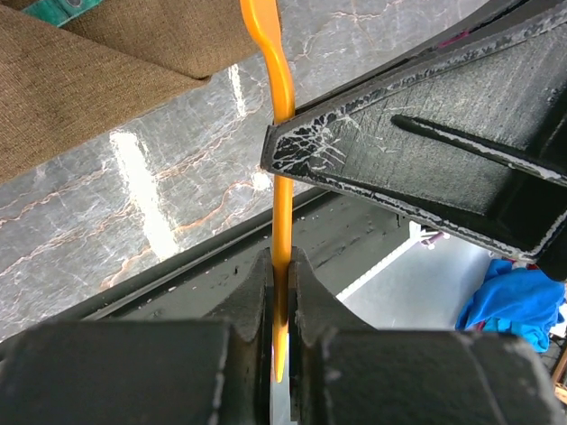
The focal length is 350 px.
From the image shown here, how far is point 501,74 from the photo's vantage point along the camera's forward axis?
8.2 cm

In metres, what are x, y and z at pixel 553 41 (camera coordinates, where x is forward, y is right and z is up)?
(0.079, 0.062, 0.039)

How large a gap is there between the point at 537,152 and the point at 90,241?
22.7 cm

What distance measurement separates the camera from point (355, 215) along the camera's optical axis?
0.388 m

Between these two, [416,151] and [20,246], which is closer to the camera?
[416,151]

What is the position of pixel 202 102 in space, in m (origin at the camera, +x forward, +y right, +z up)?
(0.242, -0.056, 0.075)

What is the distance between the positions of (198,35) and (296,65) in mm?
101

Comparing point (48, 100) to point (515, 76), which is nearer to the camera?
point (515, 76)

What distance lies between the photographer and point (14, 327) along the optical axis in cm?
20.3

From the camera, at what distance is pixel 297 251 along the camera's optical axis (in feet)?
0.471

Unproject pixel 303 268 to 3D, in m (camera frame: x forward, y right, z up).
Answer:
(0.120, 0.007, -0.019)

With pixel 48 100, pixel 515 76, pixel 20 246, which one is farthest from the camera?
pixel 20 246

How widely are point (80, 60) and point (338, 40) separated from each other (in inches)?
8.56

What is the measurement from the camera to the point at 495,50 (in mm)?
78

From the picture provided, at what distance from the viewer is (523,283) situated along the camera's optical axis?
70.1cm

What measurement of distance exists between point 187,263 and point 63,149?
0.120 metres

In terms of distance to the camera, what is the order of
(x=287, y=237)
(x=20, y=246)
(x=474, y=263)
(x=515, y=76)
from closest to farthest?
(x=515, y=76) → (x=287, y=237) → (x=20, y=246) → (x=474, y=263)

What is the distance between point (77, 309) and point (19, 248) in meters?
0.052

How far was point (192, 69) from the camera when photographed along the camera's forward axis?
0.677ft

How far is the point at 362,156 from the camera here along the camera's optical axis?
94mm

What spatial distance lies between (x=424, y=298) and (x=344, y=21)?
0.434 metres

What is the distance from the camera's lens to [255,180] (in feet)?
0.947

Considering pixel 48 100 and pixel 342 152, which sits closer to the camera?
pixel 342 152
